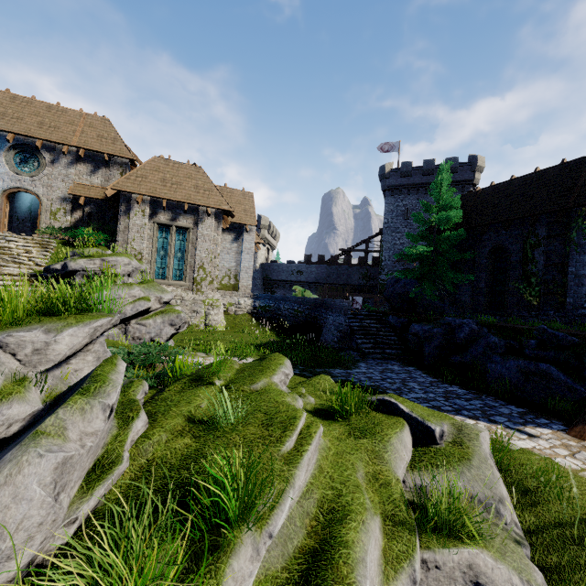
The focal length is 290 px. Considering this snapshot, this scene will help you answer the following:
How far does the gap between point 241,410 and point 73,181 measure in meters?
21.1

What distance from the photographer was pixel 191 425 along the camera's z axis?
4.44 m

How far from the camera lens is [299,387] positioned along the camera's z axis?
24.1 feet

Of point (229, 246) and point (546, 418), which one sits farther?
point (229, 246)

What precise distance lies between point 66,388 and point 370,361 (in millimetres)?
10821

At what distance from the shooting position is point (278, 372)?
247 inches

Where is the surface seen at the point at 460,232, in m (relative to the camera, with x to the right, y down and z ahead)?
(9.86, -3.59, 17.30)

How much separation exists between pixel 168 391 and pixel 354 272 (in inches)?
1487

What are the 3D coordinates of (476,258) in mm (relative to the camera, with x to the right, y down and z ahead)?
(11797, -2206, 18828)

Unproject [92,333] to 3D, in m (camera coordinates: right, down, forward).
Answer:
(-3.58, 0.73, 5.24)

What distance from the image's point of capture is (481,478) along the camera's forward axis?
454 centimetres

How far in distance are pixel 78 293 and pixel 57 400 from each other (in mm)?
2267

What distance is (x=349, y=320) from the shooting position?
15.7 m

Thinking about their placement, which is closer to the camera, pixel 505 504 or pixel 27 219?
pixel 505 504

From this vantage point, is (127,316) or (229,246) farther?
(229,246)

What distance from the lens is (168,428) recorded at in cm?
424

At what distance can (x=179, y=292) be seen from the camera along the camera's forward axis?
720 inches

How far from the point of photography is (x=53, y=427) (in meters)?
2.93

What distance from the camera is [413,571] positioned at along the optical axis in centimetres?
321

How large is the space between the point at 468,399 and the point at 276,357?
5784 mm

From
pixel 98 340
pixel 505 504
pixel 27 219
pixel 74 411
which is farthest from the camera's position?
pixel 27 219

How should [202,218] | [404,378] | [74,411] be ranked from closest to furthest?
1. [74,411]
2. [404,378]
3. [202,218]

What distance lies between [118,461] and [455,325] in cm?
1228
